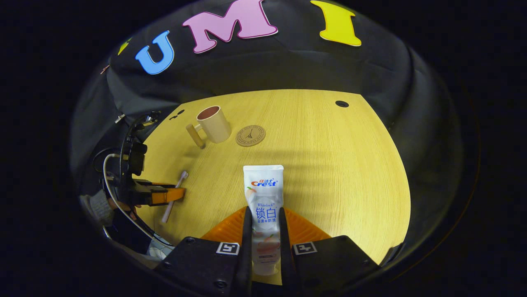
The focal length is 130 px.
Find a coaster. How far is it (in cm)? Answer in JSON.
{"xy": [251, 134], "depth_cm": 39.6}
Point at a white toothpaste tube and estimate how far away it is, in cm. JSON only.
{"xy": [262, 176], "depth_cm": 13.7}
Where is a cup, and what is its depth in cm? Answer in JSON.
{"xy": [211, 119], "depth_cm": 33.8}
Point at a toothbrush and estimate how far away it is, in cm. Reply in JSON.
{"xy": [183, 173], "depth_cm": 33.1}
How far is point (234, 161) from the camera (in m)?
0.342
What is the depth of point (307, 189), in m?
0.253
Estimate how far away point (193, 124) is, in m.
0.518
